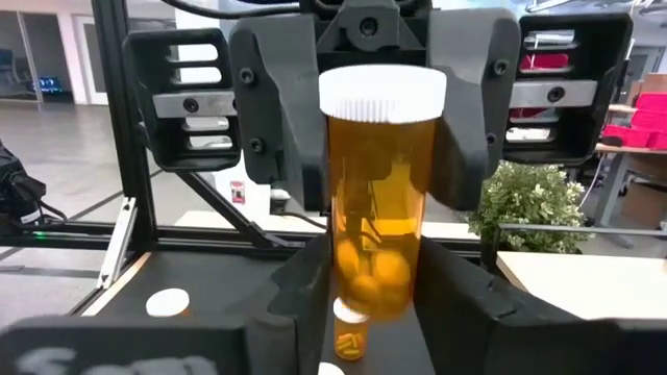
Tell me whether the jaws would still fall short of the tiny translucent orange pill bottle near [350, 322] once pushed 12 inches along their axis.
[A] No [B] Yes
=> [A] No
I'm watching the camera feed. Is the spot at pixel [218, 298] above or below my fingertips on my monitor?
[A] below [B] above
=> [A] below
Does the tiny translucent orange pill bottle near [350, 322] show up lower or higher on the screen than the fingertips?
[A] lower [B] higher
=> [A] lower
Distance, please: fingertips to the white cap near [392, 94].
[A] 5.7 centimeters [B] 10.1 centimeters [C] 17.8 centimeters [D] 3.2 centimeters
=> [A] 5.7 centimeters
